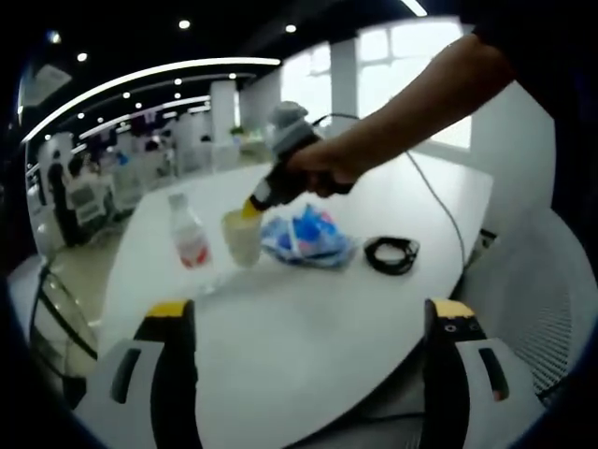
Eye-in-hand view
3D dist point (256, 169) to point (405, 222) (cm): 84.7
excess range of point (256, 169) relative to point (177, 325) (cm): 100.1
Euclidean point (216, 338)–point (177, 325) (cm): 19.6
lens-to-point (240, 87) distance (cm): 505.4
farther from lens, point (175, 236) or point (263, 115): point (263, 115)
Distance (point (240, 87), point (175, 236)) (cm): 670.9
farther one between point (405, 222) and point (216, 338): point (405, 222)
